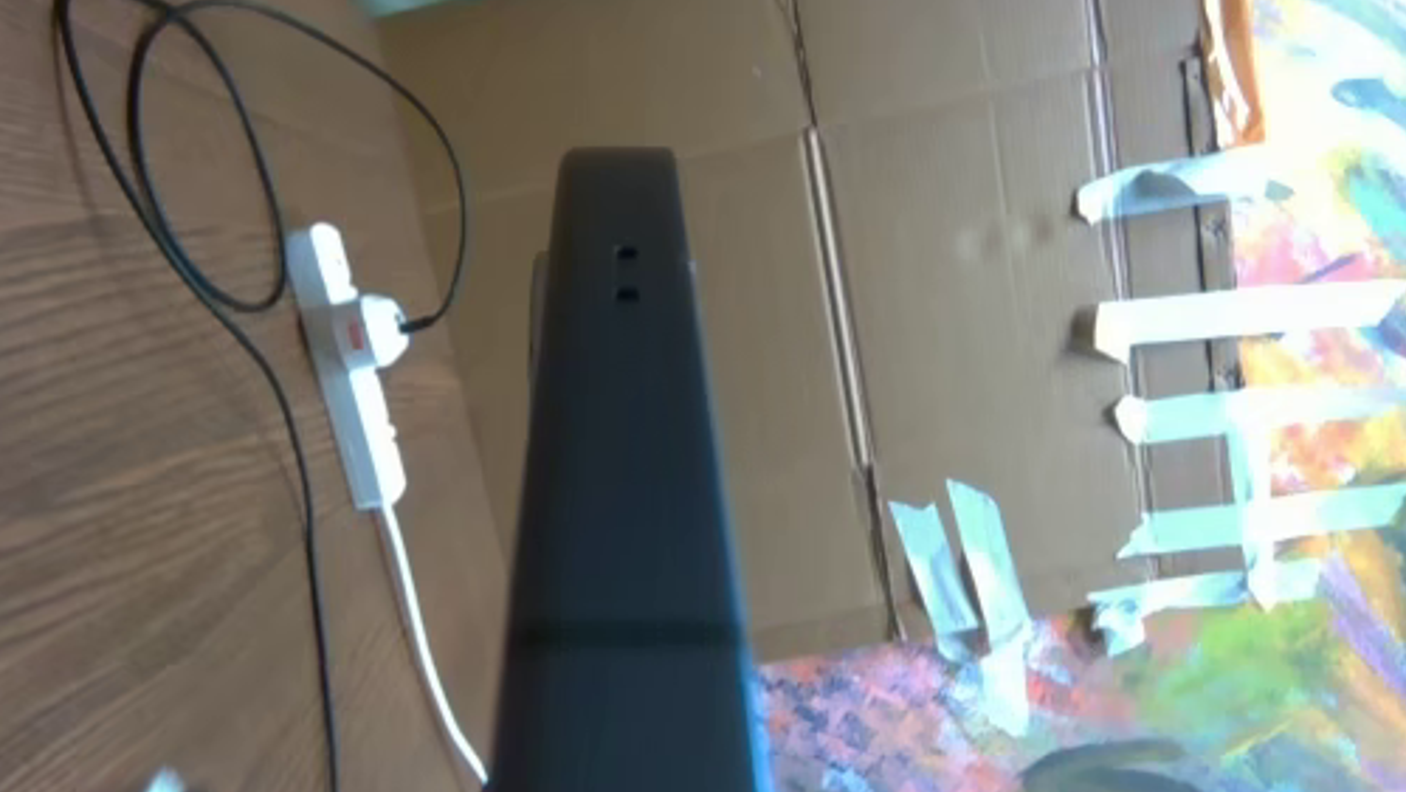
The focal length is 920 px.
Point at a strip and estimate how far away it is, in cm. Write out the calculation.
Pixel: (1322, 305)
Edges: (1093, 333), (1395, 300)
Size in the image = √((1395 - 1093)² + (333 - 300)²) = 304 px
True size ≈ 33.3 cm
Depth = focal length · true size / size in the image = 920 · 33.3 / 304 = 100.8 cm
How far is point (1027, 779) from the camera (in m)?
1.130
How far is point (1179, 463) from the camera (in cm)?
103.9
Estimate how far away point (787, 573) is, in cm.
108.3
